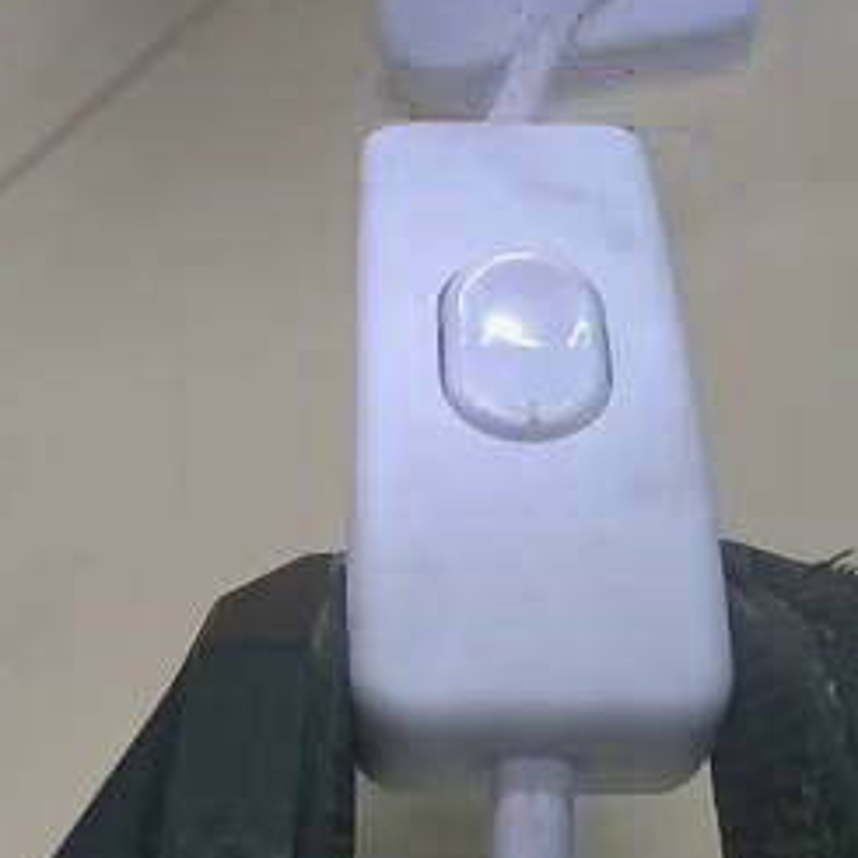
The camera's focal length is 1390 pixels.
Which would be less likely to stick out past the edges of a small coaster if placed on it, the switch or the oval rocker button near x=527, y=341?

The oval rocker button

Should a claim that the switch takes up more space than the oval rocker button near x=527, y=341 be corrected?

No

